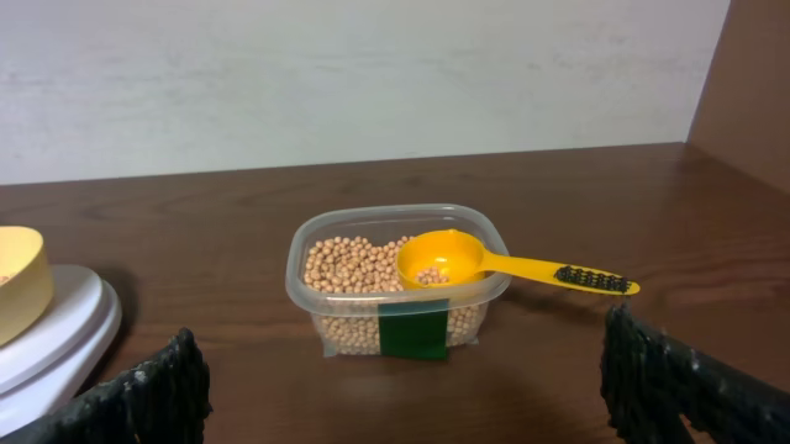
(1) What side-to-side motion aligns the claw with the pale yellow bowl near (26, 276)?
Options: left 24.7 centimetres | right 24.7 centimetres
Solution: left 24.7 centimetres
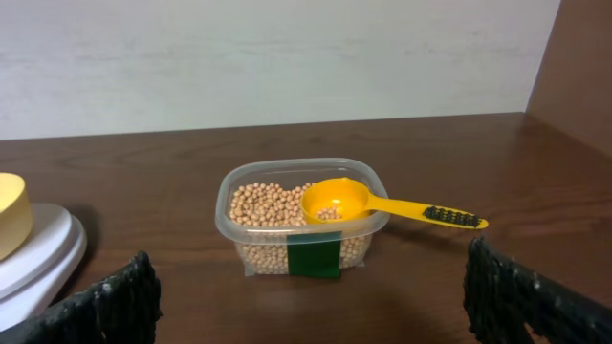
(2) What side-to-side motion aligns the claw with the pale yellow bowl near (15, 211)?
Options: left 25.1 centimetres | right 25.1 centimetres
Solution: left 25.1 centimetres
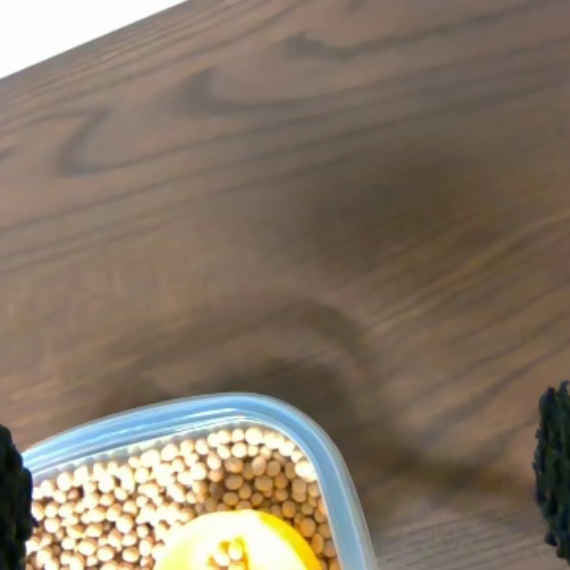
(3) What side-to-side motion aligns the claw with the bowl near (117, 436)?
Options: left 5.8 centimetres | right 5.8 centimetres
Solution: left 5.8 centimetres
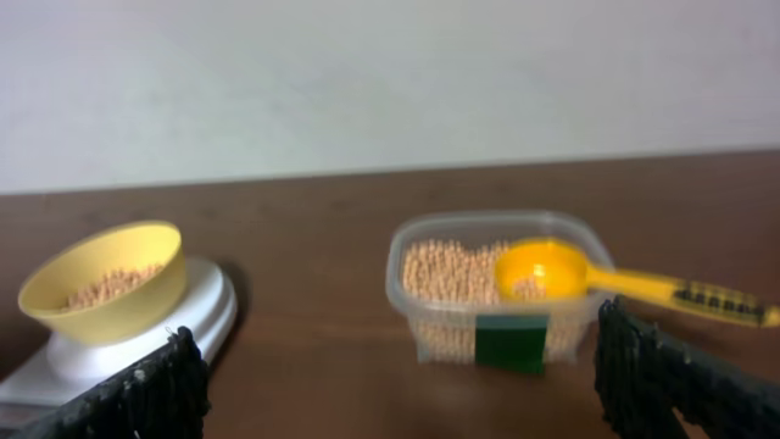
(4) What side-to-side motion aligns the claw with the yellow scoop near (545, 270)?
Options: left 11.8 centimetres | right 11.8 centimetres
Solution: right 11.8 centimetres
